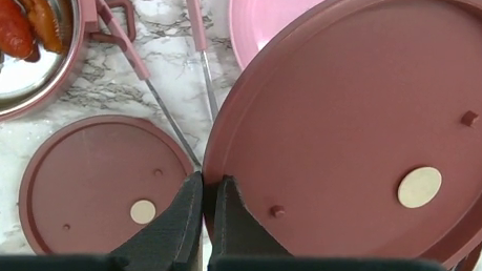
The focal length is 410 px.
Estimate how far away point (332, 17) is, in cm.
12.6
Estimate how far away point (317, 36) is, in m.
0.14
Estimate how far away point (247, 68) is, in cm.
13.2
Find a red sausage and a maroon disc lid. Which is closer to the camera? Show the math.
Red sausage: at (1, 16), depth ≈ 29.0 cm
Maroon disc lid: at (110, 171), depth ≈ 34.9 cm
Comparison: 29.0 < 34.9
Closer: red sausage
